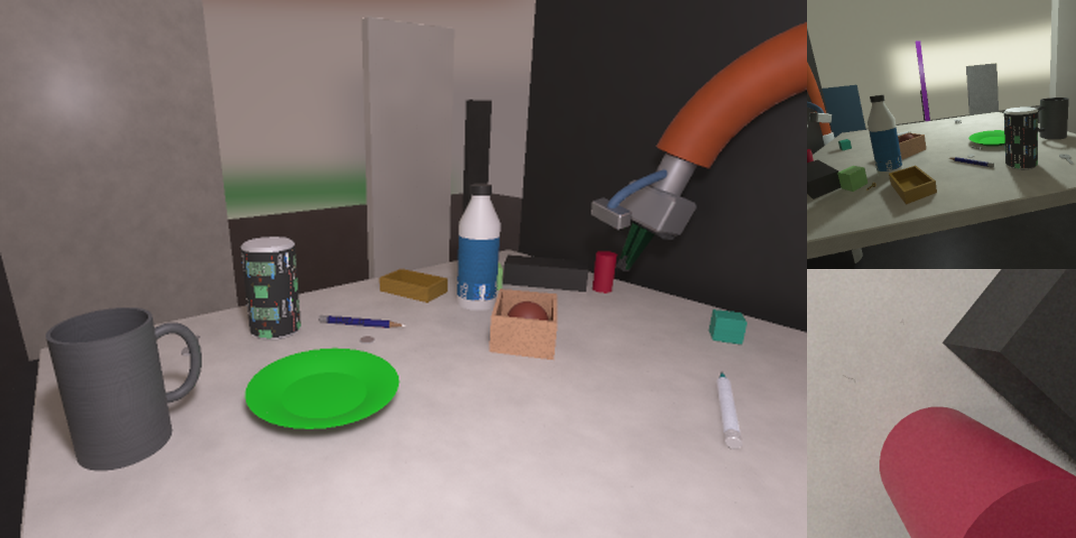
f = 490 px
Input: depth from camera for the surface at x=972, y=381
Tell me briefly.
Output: 13.2cm.
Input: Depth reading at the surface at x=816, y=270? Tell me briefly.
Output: The camera is 11.6cm from the surface at x=816, y=270.
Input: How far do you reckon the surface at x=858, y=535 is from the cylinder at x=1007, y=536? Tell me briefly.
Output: Approximately 6.9cm.
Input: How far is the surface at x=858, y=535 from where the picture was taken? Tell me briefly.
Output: Roughly 13.0cm from the viewpoint.
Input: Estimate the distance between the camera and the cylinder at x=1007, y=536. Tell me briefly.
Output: 7.1cm from the camera.
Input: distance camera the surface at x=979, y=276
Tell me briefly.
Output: Roughly 12.8cm.
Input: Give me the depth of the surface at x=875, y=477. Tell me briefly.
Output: 12.9cm from the camera.
